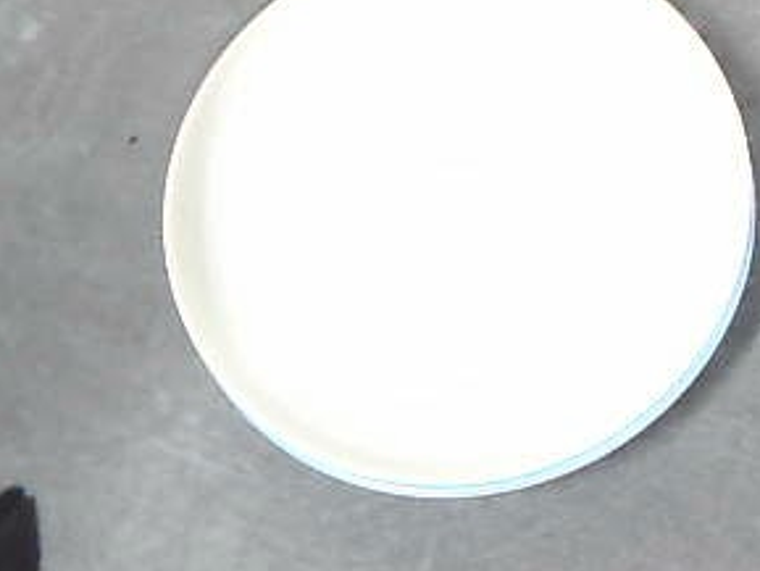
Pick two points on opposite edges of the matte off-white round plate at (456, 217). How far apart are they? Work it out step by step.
Actual span ≈ 20.4 cm
Edges: (195, 346), (725, 81)
Span in the image = √((725 − 195)² + (346 − 81)²) = 593 px
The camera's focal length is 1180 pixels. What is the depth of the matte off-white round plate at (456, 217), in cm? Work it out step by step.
Depth = focal length × actual span ÷ span in the image = 1180 × 20.4 ÷ 593 = 40.6 cm
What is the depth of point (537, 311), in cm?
41.1
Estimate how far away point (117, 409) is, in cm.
43.2
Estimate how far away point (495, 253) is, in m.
0.424
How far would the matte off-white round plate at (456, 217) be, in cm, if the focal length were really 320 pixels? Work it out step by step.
Depth = focal length × actual span ÷ span in the image = 320 × 20.4 ÷ 593 = 11.0 cm
